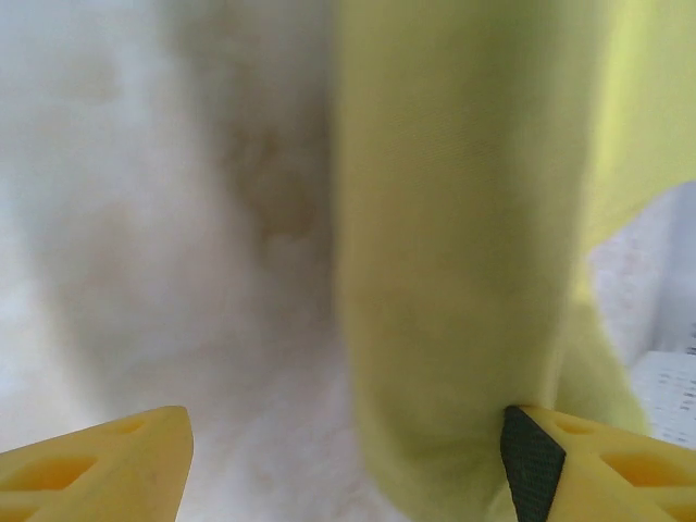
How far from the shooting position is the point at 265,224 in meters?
0.141

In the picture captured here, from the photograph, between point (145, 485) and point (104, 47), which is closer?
point (145, 485)

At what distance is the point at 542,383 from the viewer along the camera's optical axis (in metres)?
0.097

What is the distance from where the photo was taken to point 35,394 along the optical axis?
0.365 feet

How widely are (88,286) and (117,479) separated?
64mm

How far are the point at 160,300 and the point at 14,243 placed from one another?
0.125 feet

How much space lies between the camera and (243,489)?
16.5 cm

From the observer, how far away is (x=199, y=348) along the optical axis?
0.138 m

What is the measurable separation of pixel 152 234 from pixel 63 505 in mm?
77

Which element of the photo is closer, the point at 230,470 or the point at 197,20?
the point at 197,20

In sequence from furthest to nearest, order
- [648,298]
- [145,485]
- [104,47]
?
[648,298], [104,47], [145,485]

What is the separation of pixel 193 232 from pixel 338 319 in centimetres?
7.1

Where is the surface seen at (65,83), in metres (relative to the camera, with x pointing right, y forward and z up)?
(-0.066, 0.098, 0.042)

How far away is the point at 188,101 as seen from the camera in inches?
4.57

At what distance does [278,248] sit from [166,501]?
82 mm

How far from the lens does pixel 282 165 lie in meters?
0.139

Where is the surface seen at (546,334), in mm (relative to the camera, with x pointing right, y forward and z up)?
(45, 96, -16)

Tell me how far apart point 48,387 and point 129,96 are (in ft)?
0.261

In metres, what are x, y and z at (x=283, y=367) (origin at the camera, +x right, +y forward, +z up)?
(-0.024, 0.161, -0.038)

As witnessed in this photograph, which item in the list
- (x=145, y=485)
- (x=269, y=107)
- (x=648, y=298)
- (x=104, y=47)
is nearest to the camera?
(x=145, y=485)

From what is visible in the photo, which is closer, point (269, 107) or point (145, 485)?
point (145, 485)

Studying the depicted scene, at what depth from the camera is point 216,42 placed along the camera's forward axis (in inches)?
4.59

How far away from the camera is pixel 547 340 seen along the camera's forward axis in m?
0.097
